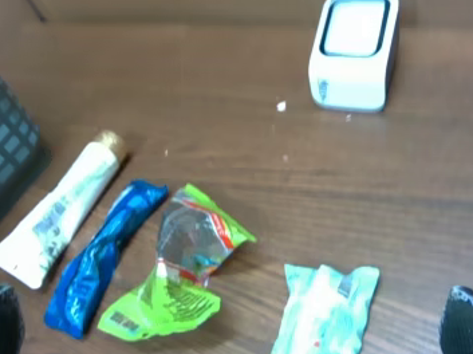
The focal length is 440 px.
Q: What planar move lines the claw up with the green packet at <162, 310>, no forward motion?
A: The offset is 2.5 inches to the left and 9.0 inches down.
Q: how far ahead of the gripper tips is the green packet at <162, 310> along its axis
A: 9.0 inches.
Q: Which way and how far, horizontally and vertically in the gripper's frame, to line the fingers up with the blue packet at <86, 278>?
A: In the tool frame, pointing the fingers straight at the blue packet at <86, 278> calls for a shift of 6.1 inches to the left and 9.7 inches down.
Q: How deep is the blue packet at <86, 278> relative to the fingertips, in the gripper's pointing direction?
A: Estimated 11.5 inches.
